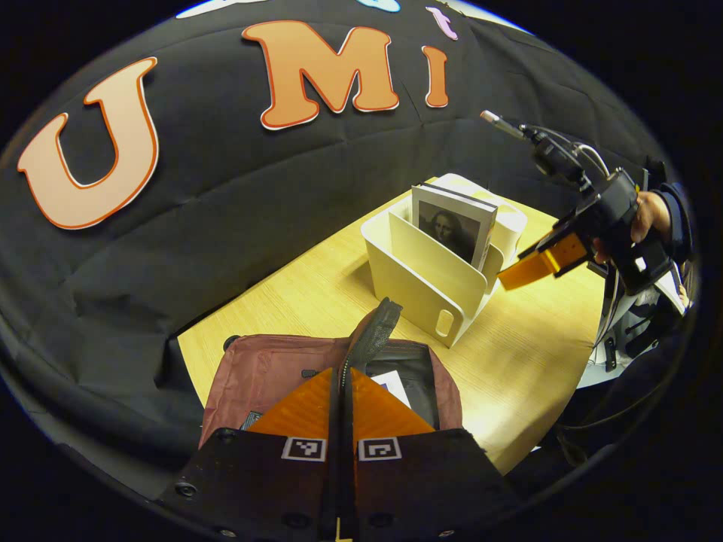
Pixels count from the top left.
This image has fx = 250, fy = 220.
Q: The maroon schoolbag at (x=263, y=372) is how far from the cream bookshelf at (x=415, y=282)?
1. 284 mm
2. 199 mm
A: 1
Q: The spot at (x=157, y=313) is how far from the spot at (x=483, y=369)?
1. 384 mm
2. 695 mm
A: 2
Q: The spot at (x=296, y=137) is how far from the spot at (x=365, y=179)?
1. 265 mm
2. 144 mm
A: 1
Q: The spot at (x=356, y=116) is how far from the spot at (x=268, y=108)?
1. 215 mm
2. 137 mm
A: 1
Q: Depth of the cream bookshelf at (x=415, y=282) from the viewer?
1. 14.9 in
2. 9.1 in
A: 1
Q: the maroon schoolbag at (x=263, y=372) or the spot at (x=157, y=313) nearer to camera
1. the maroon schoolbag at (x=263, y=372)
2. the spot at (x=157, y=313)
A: 1
